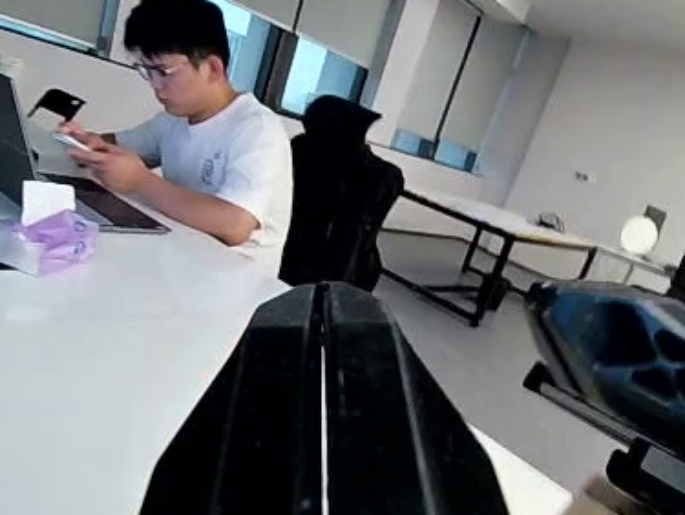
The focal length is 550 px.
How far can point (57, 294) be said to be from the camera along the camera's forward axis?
66.4 centimetres

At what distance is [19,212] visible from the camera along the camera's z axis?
2.886 feet

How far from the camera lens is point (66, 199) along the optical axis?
2.453 ft

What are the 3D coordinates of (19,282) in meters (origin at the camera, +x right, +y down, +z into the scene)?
(-0.399, 0.031, 0.662)

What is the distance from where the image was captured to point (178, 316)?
0.715m

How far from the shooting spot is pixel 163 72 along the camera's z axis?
45.02 inches

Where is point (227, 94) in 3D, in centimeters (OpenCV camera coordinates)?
(-26.2, -37.2, 124.9)

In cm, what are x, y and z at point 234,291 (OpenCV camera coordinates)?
(-17.2, 5.4, 87.2)

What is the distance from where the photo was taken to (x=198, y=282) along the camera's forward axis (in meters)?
0.855

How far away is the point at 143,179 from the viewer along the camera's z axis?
44.86 inches

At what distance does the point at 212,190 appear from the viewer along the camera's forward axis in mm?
1237

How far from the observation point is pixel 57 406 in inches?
18.31

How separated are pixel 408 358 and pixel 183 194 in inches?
43.99
